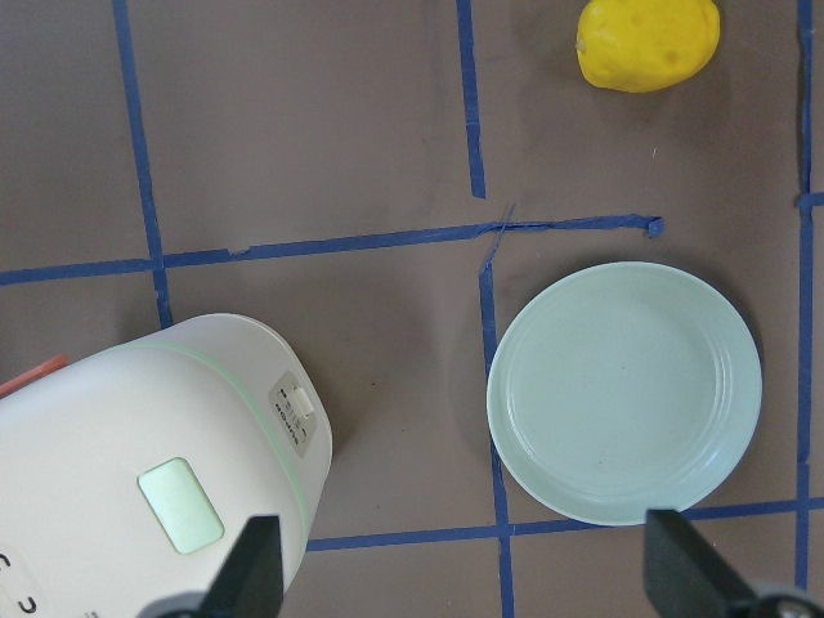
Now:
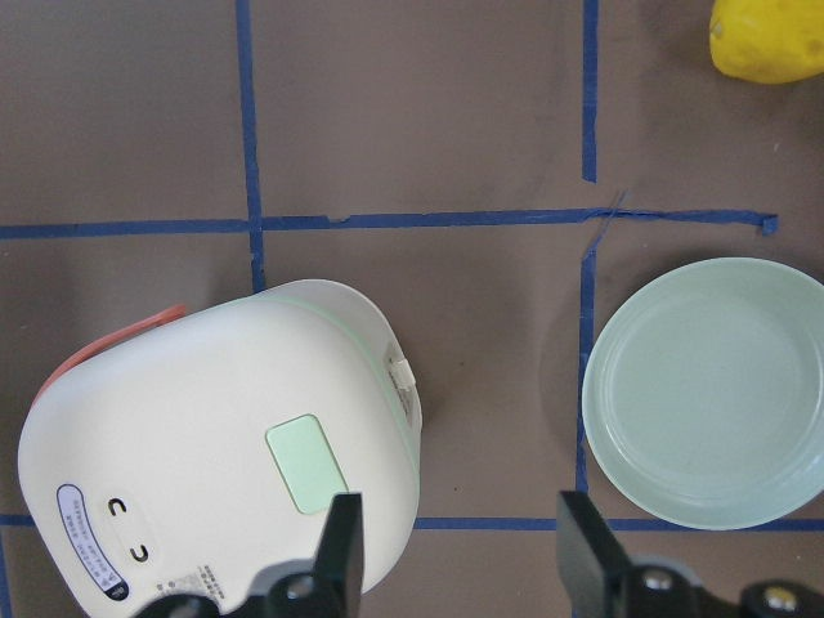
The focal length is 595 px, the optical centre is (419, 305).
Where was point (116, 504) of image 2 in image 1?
[1, 559]
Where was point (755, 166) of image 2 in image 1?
[636, 173]
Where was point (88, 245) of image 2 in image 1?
out of view
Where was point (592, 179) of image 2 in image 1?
[482, 195]
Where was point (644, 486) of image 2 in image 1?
[557, 488]
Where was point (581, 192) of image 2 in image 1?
[472, 208]
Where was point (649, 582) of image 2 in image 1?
on the gripper
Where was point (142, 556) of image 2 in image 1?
[30, 608]
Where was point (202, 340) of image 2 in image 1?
[70, 393]
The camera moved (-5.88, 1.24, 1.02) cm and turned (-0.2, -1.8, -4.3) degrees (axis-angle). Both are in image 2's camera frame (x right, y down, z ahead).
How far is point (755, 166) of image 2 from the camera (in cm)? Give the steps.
In image 1: (636, 173)
Lens distortion: small
Without the rotation = (636, 173) rotated by (0.2, 1.8, 4.3) degrees = (667, 187)
Parallax in x = 667 - 755 = -88 px
Pixels from centre = 667 - 419 = 248 px
Depth = (focal length * move right - pixels from centre * move ahead) / parallax = (595 * (-5.88) - 248 * 1.02) / (-88) = (-3498.6 - 252.96) / (-88) = -3751.56 / (-88) = 42.6 cm
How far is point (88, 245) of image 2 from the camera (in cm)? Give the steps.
In image 1: out of view, so can't triangulate
Depth by eye ≈ 45.5 cm
